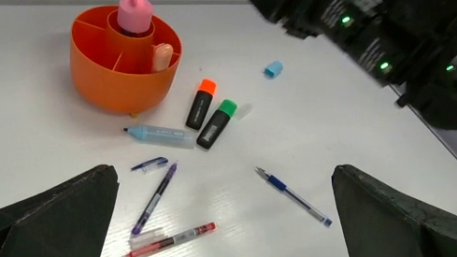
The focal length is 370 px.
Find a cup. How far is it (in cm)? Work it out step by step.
Location: (96, 79)
Edges: (70, 47), (175, 75)
Apparent span = sqrt((175 - 70)^2 + (75 - 47)^2) = 109 px
True span ≈ 13.7 cm
Distance from the camera = focal length * true span / apparent span = 370 * 13.7 / 109 = 46.5 cm
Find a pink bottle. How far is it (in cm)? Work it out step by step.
Location: (134, 12)
Edges: (117, 9), (153, 14)
Apparent span = sqrt((153 - 117)^2 + (14 - 9)^2) = 36 px
True span ≈ 4.3 cm
Distance from the camera = focal length * true span / apparent span = 370 * 4.3 / 36 = 44.2 cm
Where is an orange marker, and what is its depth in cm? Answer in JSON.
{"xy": [202, 103], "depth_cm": 58.2}
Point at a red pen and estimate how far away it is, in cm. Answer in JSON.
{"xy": [170, 242], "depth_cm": 42.8}
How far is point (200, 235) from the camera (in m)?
0.455
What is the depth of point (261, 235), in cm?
48.6
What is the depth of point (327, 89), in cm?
75.8
